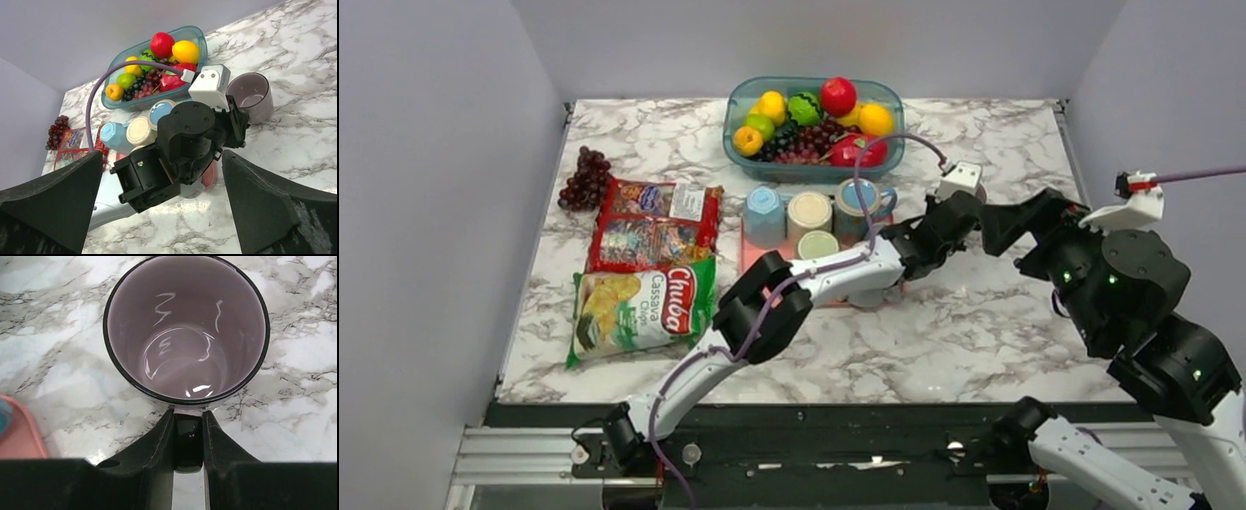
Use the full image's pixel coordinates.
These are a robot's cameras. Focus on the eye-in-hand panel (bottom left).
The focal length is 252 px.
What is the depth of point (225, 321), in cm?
16.7
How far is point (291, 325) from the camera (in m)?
0.257
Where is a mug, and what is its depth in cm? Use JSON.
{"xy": [185, 324], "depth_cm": 18.2}
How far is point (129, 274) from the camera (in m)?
0.134
